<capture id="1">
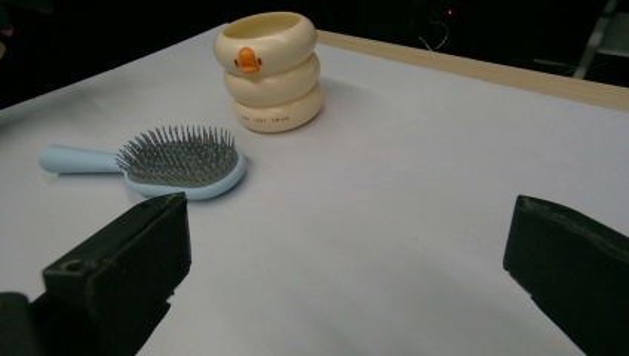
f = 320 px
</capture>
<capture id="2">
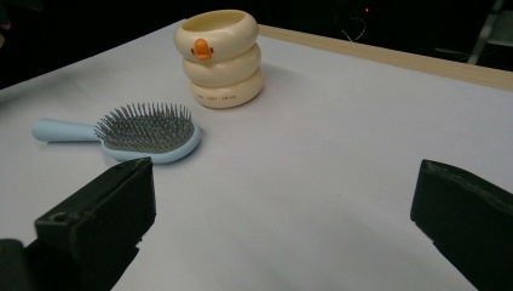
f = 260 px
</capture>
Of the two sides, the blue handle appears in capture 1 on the left.
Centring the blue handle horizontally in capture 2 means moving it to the right.
